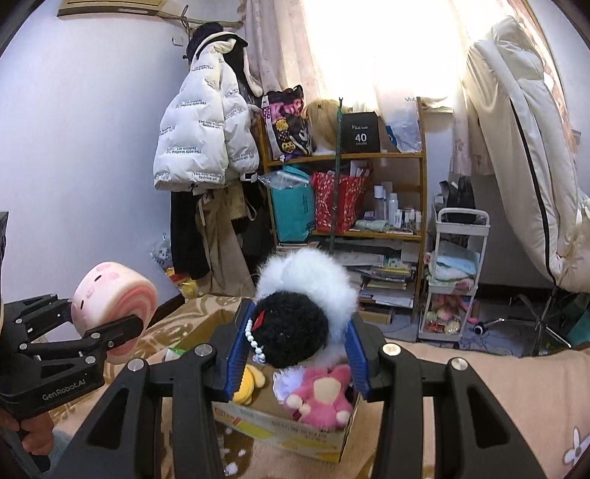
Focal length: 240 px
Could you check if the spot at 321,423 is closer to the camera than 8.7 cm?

no

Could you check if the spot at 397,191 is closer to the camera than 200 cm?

yes

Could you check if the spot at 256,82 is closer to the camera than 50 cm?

no

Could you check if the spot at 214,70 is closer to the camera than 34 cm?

no

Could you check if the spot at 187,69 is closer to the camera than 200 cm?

yes

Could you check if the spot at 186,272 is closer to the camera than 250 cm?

yes

